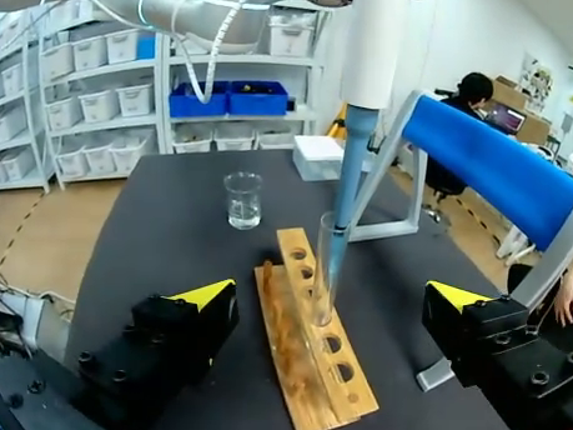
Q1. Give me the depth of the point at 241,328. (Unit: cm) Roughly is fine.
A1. From where the picture was taken, the point at 241,328 is about 32 cm away.

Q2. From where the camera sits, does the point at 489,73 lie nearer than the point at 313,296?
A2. no

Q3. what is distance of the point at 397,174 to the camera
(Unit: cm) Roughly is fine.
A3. The point at 397,174 is at a depth of 238 cm.

